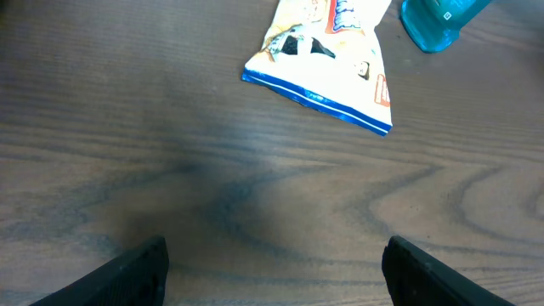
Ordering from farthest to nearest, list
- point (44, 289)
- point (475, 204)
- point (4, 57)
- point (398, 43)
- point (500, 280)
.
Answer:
point (398, 43)
point (475, 204)
point (500, 280)
point (4, 57)
point (44, 289)

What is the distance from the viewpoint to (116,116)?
0.192m

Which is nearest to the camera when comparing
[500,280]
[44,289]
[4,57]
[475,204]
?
[44,289]

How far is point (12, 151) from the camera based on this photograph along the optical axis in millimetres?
166

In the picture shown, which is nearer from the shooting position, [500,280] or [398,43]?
[500,280]

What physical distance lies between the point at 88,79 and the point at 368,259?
0.242 meters

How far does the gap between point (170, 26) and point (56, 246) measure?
182 millimetres

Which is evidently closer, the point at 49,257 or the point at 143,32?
the point at 49,257

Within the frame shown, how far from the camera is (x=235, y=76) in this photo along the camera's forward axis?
23.3 cm

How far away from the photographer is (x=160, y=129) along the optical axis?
0.646ft

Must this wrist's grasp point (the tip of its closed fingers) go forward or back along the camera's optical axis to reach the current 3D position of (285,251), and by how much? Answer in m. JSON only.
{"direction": "forward", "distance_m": 0.094}

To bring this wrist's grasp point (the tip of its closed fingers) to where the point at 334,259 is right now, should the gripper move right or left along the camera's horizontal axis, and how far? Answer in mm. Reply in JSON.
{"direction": "right", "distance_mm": 44}

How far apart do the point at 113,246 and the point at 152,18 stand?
183 mm

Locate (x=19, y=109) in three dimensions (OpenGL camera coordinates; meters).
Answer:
(-0.164, 0.028, -0.176)

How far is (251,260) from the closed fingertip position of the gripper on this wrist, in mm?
94

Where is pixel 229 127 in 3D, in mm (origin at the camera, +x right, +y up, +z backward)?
(-34, 20, -213)

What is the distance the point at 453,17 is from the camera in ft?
0.962

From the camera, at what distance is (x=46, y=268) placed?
149mm

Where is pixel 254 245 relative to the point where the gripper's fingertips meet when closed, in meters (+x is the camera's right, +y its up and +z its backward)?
(-0.012, -0.028, -0.090)

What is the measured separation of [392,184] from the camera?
23.6 centimetres

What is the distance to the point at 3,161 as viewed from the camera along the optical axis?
6.39 inches

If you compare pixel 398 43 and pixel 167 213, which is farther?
pixel 398 43

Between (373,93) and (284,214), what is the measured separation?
0.424ft

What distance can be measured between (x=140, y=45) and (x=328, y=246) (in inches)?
8.37

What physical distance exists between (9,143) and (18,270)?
0.250 ft

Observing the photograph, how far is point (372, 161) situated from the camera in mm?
239

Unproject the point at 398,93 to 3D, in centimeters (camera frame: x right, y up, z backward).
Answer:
(12.7, 6.1, -28.1)
